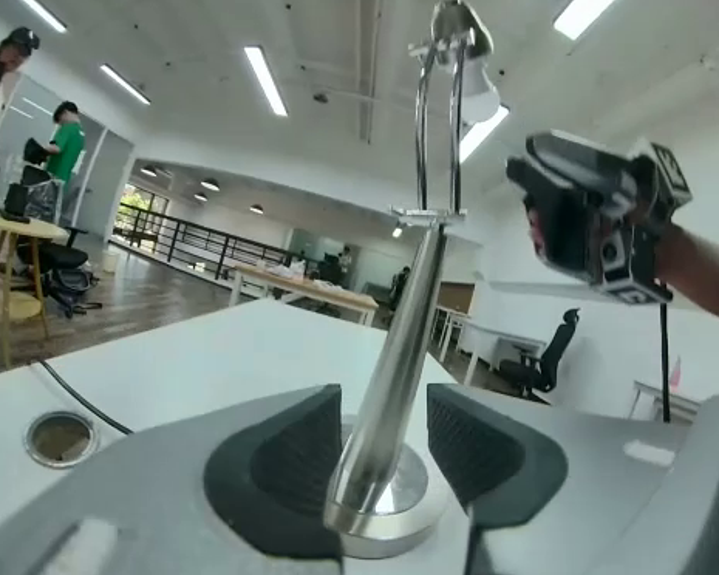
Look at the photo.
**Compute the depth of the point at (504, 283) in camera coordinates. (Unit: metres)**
That's 3.36 meters.

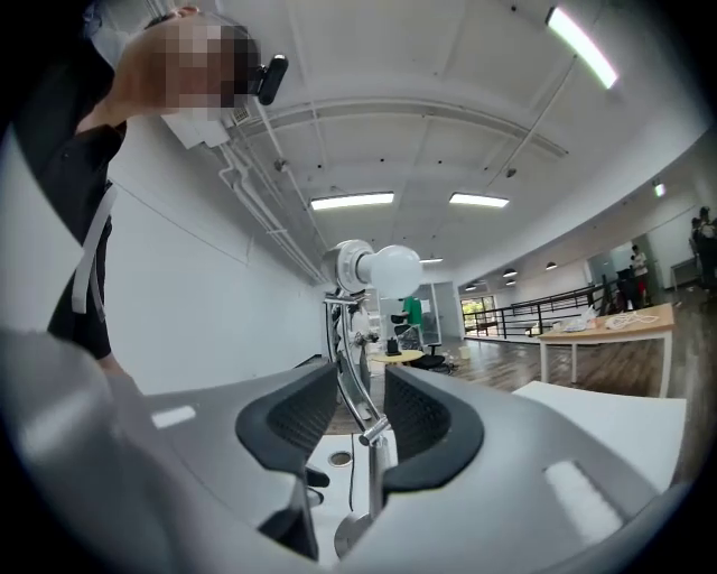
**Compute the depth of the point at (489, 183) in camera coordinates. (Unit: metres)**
That's 2.76 meters.

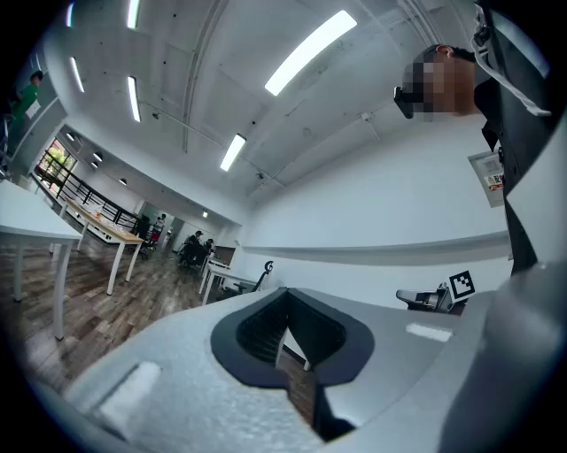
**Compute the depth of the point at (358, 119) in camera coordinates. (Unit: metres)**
That's 1.39 meters.

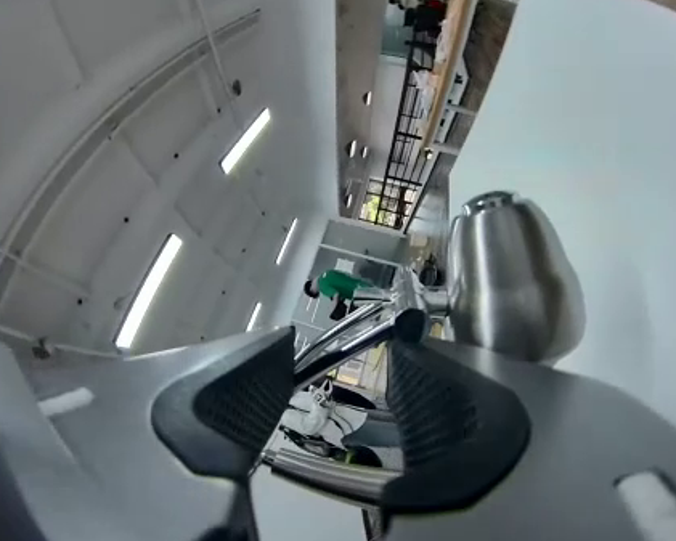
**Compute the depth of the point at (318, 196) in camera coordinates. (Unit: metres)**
That's 6.31 meters.

